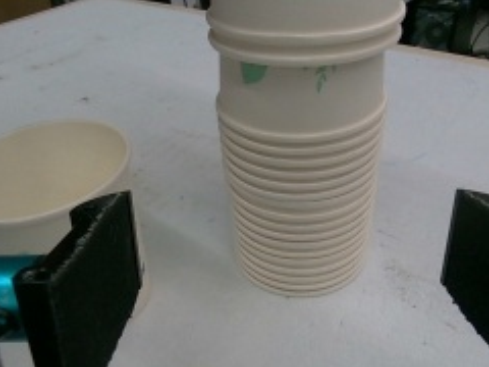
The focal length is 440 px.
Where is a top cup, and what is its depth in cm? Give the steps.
Pixel: (294, 23)
Edges: (210, 22), (398, 22)
Size in pixels = 398 - 210 = 188 px
Real size ~ 6.6 cm
Distance = focal length * real size / size in pixels = 440 * 6.6 / 188 = 15.4 cm
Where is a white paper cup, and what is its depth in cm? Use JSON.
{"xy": [53, 166], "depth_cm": 20.7}
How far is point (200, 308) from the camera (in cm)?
21.7
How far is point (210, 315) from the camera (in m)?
0.21
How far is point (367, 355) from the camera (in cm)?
19.3
